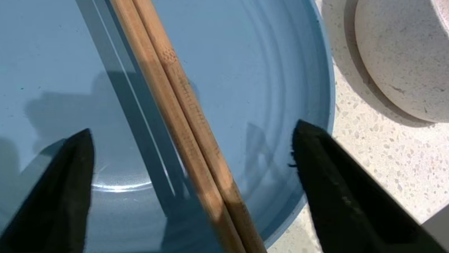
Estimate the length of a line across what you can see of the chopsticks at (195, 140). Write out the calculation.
Real size: about 1.4 cm
Opposite edges: (177, 149), (212, 133)
Size in pixels = sqrt((212 - 177)^2 + (149 - 133)^2) = 38 px
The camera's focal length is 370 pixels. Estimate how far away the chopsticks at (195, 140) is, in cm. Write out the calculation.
Distance = focal length * real size / size in pixels = 370 * 1.4 / 38 = 13.6 cm
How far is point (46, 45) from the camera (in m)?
0.148
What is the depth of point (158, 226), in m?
0.147
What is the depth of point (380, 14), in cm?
19.4
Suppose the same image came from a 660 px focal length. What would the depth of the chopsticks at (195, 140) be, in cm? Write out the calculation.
Distance = focal length * real size / size in pixels = 660 * 1.4 / 38 = 24.3 cm
